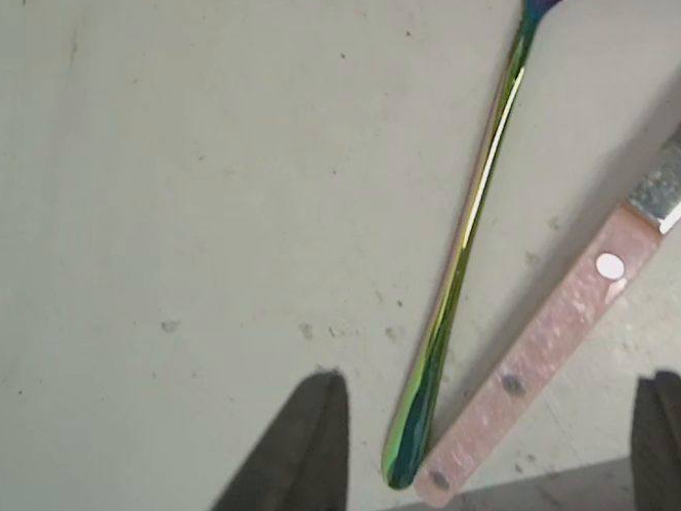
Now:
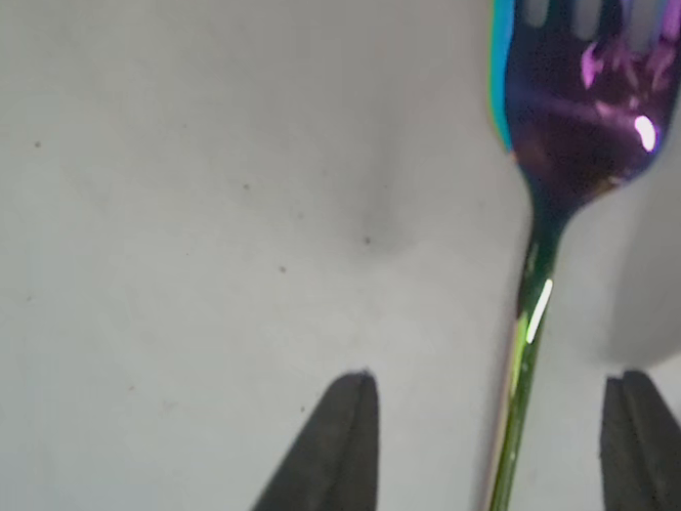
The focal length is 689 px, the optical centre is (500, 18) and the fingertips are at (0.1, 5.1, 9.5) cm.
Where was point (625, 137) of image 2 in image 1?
out of view
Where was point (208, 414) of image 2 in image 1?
[257, 180]
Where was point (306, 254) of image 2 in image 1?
[362, 44]
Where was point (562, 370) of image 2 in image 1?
[525, 134]
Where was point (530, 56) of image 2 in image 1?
out of view
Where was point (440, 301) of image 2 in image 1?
[450, 81]
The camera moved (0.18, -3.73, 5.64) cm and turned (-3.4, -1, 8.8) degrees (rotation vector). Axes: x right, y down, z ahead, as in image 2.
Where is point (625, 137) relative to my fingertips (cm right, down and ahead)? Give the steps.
Same point in image 1: out of view, so can't triangulate
Depth ~ 8.8 cm
Right of the camera = (x - centre x) * depth / focal length = (625 - 500) * 8.8 / 689 = 1.6 cm
Down from the camera = (y - centre y) * depth / focal length = (137 - 18) * 8.8 / 689 = 1.5 cm
From the fingertips = (right, down, depth) - fingertips = (1.6, 1.5, 8.8) - (0.1, 5.1, 9.5) = (1.5, -3.6, -0.7) cm
Between the fingers? no
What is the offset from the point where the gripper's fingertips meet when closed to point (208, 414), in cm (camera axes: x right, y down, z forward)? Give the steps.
Same point in image 1: (257, 180)
Lens distortion: small
With the camera's turn undone = (257, 180) rotated by (3.4, 1, -8.8) degrees = (298, 170)
Parallax in y = 170 - 414 = -244 px
Pixels from centre = 170 - 18 = 152 px
Depth = (focal length * move down - pixels from centre * move ahead) / parallax = (689 * (-3.73) - 152 * 5.64) / (-244) = (-2569.97 - 857.28) / (-244) = -3427.25 / (-244) = 14.0 cm
Right of the camera ~ -6.0 cm
Down from the camera ~ 7.5 cm
From the fingertips = (right, down, depth) - fingertips = (-6.0, 7.5, 14.0) - (0.1, 5.1, 9.5) = (-6.1, 2.4, 4.5) cm
Between the fingers? no
